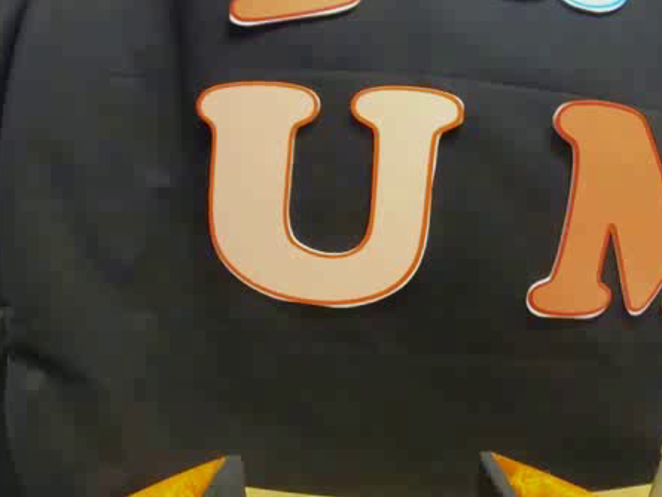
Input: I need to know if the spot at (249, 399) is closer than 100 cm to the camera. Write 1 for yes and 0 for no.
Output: 1
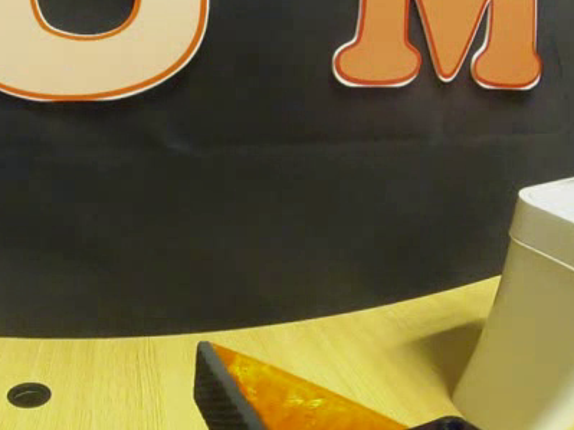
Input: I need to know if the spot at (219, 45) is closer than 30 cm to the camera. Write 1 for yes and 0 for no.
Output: 0
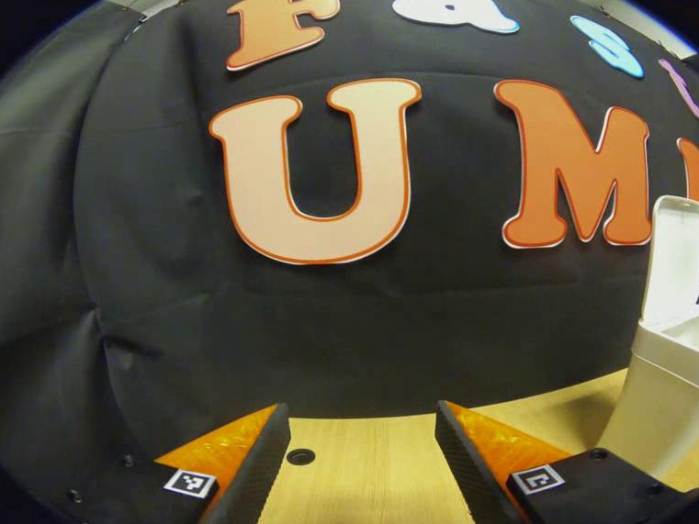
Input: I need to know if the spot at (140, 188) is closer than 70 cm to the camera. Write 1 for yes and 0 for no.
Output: 1
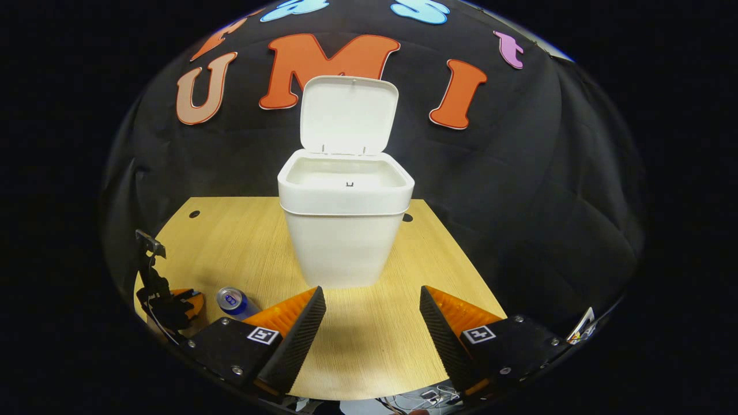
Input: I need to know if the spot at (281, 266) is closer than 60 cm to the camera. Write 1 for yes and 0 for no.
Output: 1
